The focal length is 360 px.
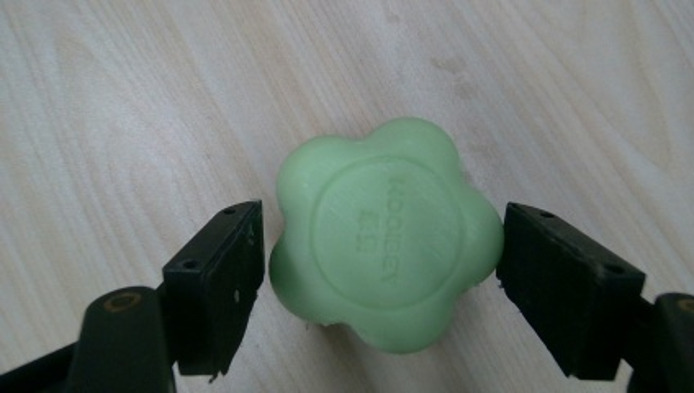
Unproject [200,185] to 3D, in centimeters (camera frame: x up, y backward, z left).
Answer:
(0.4, -12.4, 5.1)

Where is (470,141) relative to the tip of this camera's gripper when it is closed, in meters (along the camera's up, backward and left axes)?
(0.026, -0.015, -0.036)

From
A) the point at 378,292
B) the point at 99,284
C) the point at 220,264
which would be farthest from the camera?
the point at 99,284

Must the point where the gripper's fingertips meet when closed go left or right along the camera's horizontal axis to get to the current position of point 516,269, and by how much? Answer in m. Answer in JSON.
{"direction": "right", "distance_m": 0.033}

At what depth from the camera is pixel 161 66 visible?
125mm

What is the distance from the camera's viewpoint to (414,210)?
91 mm

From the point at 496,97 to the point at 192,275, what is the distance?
0.116 metres

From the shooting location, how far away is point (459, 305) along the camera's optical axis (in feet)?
0.411

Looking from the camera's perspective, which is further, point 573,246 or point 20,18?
point 20,18

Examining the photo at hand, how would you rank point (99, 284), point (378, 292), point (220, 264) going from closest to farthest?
point (220, 264)
point (378, 292)
point (99, 284)

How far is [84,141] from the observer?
12.3 cm

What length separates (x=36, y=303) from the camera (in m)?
0.121

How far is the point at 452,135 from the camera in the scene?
0.128 metres

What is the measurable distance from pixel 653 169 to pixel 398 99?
97 mm

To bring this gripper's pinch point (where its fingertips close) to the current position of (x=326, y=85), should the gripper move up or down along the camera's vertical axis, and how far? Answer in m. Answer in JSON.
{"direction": "up", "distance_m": 0.046}

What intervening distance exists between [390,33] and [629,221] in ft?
0.362

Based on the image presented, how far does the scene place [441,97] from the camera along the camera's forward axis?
128mm

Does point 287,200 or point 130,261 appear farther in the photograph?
point 130,261

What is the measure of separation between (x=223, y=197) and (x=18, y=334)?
0.083 meters

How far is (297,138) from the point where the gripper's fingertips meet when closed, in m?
0.040

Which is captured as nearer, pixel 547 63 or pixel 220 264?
pixel 220 264

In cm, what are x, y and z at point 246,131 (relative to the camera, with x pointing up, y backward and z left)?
(2.3, -12.5, 3.5)

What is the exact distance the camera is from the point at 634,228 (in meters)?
0.128

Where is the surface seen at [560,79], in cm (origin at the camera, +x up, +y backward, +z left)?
(4.3, -13.0, -7.9)

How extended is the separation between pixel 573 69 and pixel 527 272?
9.0 centimetres

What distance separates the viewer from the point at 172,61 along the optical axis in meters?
0.125
